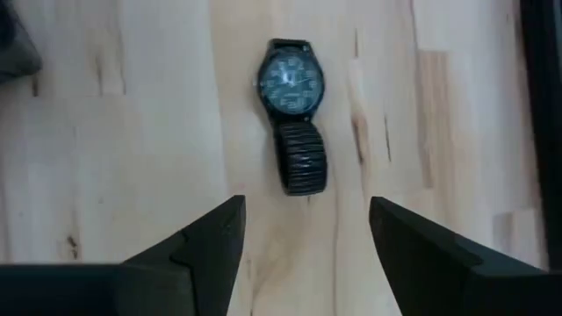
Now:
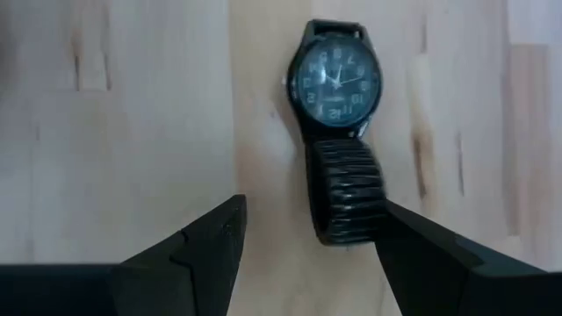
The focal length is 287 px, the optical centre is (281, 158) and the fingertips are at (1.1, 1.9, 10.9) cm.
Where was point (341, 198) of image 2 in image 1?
[299, 160]
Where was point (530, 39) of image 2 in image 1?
[435, 46]
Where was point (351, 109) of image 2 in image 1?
[303, 101]
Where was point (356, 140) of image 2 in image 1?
[308, 122]
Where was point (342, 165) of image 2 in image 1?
[298, 138]
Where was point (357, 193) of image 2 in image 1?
[311, 156]
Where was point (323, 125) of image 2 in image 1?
[284, 113]
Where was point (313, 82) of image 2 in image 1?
[275, 83]
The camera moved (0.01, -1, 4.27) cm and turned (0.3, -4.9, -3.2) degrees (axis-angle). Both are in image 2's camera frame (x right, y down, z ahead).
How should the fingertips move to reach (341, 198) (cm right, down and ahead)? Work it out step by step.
Match in image 1: (299, 160)
Lens distortion: small
With the camera's turn undone = (299, 160) rotated by (-0.3, 4.9, 3.2) degrees = (324, 163)
Shift in y = 163 - 198 = -35 px
Pixels from centre = 163 - 158 = 5 px
Depth = (focal length * move down - pixels from centre * move ahead) / shift = (287 * (-1) - 5 * 4.27) / (-35) = (-287 - 21.35) / (-35) = -308.35 / (-35) = 8.8 cm
Right of the camera = (x - centre x) * depth / focal length = (341 - 281) * 8.8 / 287 = 1.8 cm
Down from the camera = (y - centre y) * depth / focal length = (198 - 158) * 8.8 / 287 = 1.2 cm
Offset = (right, down, depth) - fingertips = (1.8, 1.2, 8.8) - (1.1, 1.9, 10.9) = (0.7, -0.7, -2.1) cm
Would the fingertips close on that exact spot? maybe
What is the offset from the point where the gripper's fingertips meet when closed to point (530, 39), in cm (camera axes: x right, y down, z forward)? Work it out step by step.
Match in image 1: (435, 46)
Lens distortion: small
With the camera's turn undone = (435, 46) rotated by (-0.3, 4.9, 3.2) degrees = (474, 52)
Shift in x = 474 - 530 = -56 px
Pixels from centre = 474 - 281 = 193 px
Depth = (focal length * move right - pixels from centre * move ahead) / shift = (287 * 0.01 - 193 * 4.27) / (-56) = (2.87 - 824.11) / (-56) = -821.24 / (-56) = 14.7 cm
Right of the camera: about 12.9 cm
Down from the camera: about -6.2 cm
Offset = (right, down, depth) - fingertips = (12.9, -6.2, 14.7) - (1.1, 1.9, 10.9) = (11.8, -8.1, 3.8) cm
Would the fingertips close on that exact spot? no
